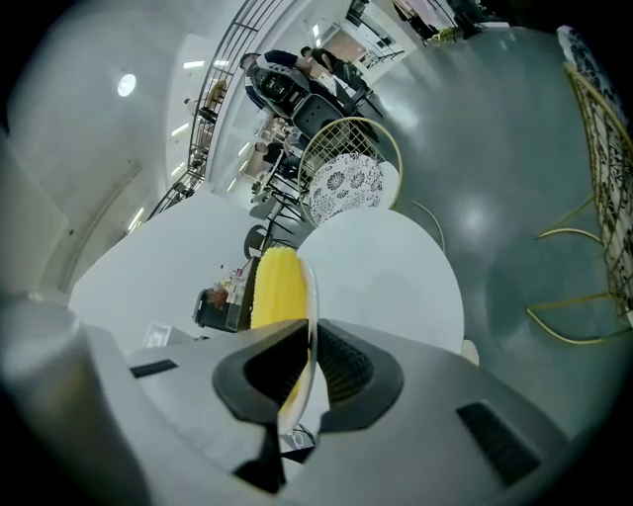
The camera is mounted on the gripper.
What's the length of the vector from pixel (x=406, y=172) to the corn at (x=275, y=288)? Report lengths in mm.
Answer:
Roughly 1306 millimeters.
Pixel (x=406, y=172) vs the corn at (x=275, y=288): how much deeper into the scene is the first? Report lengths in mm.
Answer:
Roughly 870 millimeters.
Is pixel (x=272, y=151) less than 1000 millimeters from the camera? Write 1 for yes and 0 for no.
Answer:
0
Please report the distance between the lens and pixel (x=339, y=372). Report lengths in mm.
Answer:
Roughly 80 millimeters.
